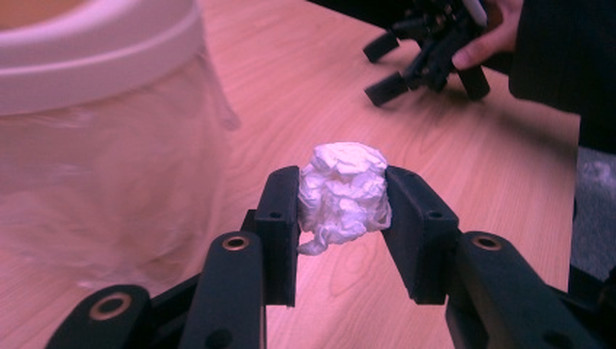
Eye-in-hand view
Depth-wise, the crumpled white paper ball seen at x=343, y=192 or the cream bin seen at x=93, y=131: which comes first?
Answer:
The crumpled white paper ball.
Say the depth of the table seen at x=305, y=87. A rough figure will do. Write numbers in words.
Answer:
Thirty-five centimetres.
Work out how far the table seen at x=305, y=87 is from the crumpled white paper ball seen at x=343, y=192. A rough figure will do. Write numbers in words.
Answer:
Twenty-eight centimetres.
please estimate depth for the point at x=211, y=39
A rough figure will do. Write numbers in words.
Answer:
Forty centimetres.
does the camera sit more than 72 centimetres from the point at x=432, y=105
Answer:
Nope.
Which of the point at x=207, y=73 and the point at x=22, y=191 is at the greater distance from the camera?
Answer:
The point at x=207, y=73.
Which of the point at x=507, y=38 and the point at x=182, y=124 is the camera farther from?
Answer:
The point at x=507, y=38.
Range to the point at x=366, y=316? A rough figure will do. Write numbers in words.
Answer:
Nineteen centimetres.
